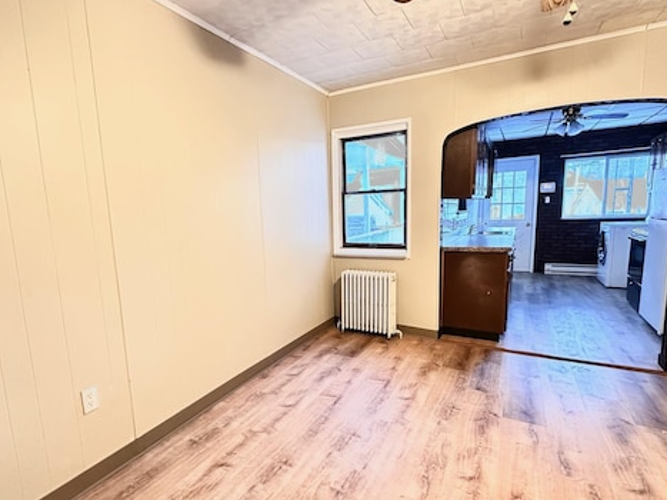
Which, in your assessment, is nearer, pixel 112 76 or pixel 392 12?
pixel 112 76

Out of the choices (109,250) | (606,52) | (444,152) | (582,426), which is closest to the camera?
(109,250)

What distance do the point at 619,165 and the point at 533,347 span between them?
16.4ft

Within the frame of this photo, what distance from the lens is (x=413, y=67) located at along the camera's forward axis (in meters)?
3.39

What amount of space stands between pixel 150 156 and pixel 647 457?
10.3ft

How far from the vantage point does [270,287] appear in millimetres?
3077

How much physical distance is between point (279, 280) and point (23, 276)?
1.93 meters

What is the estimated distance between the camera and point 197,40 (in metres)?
2.32

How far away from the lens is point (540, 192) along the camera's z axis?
7173mm

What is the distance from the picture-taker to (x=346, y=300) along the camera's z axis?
392 cm

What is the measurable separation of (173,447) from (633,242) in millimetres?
5249

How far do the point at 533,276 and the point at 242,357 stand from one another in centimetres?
608

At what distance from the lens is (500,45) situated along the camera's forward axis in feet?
9.85

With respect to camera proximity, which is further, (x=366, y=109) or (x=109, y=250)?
(x=366, y=109)

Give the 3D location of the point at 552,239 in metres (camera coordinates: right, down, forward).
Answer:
(4.05, -0.18, 7.18)

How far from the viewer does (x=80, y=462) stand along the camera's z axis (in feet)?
5.47

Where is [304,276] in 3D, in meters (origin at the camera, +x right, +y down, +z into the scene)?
(-0.31, 0.27, 3.59)

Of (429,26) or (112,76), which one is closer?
(112,76)

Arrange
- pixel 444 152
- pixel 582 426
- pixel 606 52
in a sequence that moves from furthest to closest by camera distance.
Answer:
1. pixel 444 152
2. pixel 606 52
3. pixel 582 426

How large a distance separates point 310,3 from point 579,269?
686 centimetres

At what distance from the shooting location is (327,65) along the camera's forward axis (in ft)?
10.4

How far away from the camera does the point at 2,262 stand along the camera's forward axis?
1.38m

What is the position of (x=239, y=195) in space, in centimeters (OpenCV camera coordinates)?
(-72, -41, 268)
